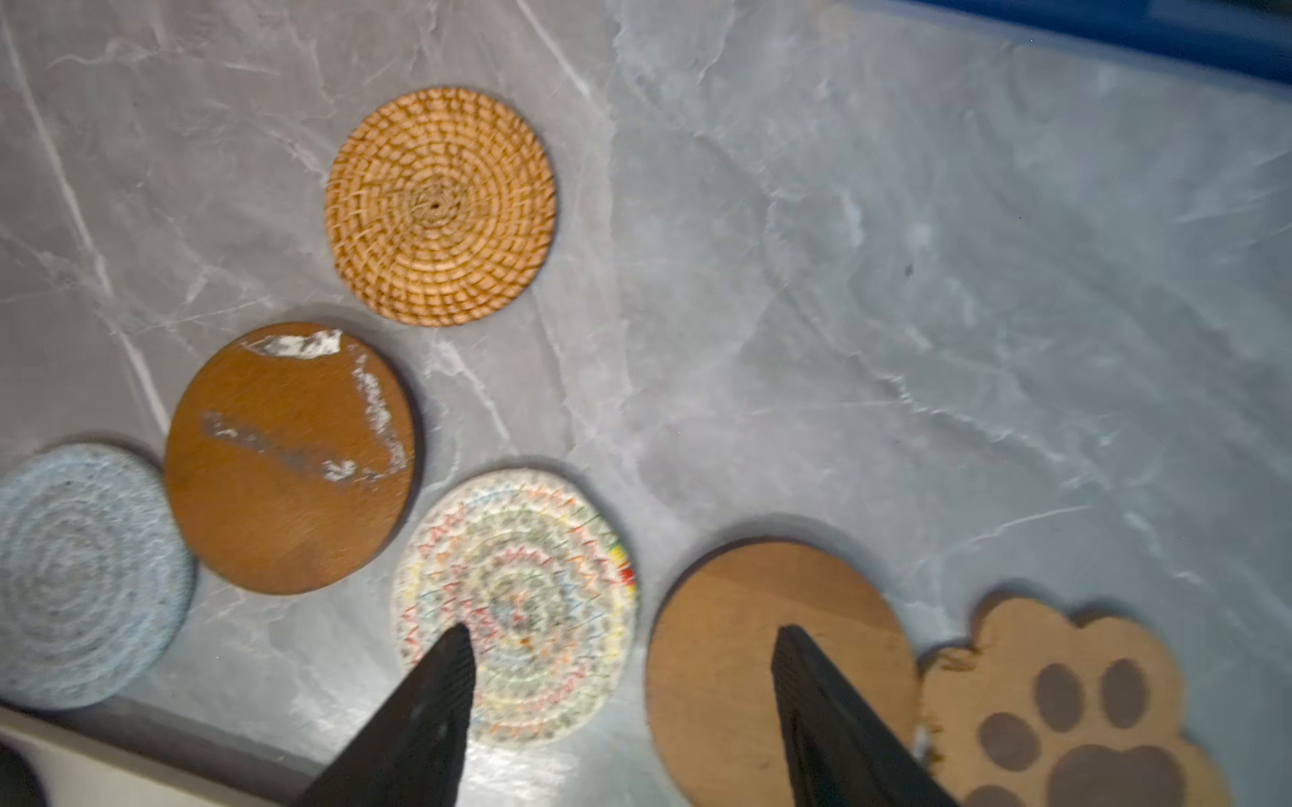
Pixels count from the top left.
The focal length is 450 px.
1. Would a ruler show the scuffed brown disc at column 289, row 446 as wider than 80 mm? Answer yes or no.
Yes.
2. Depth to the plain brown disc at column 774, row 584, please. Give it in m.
Around 0.186 m.
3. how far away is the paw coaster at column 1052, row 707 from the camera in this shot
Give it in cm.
About 18.5 cm from the camera.
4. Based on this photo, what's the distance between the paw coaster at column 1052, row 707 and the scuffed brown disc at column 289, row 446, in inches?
Looks like 13.1 in.
